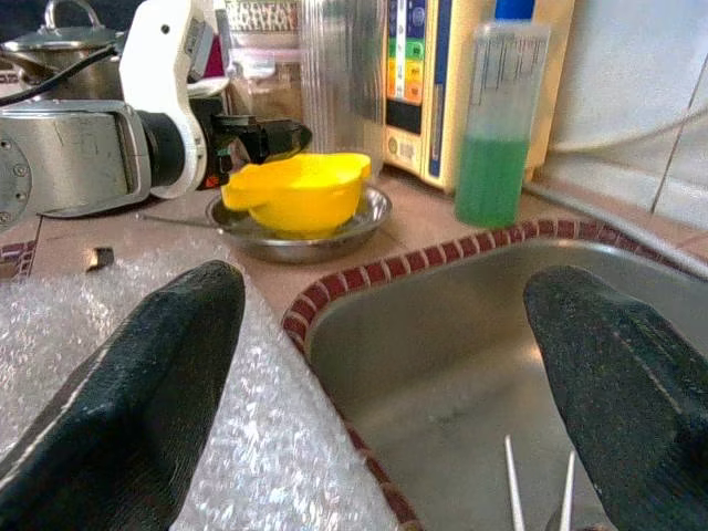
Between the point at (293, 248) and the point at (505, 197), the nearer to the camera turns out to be the point at (293, 248).
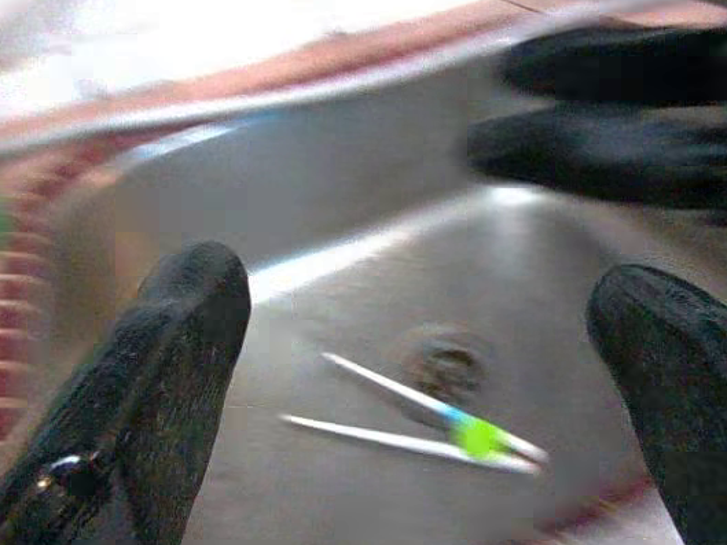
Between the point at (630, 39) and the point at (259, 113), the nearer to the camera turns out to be the point at (630, 39).
